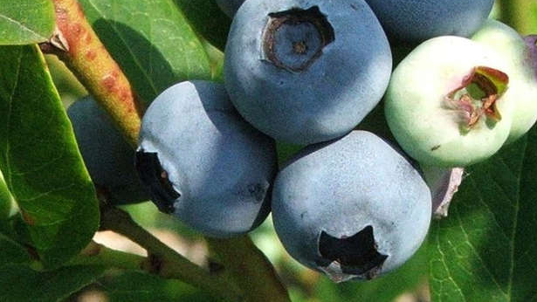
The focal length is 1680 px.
[request] From this photo, how wide is the unripe white blueberry @ (450,102)? Report lengths in mm. Answer in a sentence.
[reply] The span of the unripe white blueberry @ (450,102) from edge to edge is 12 mm.
[request] I need the actual distance from the unripe white blueberry @ (450,102) to the blueberry @ (306,60), not the on-screen one. Report lengths in mm. Answer in a sentence.
[reply] The distance separating the unripe white blueberry @ (450,102) and the blueberry @ (306,60) is roughly 14 mm.
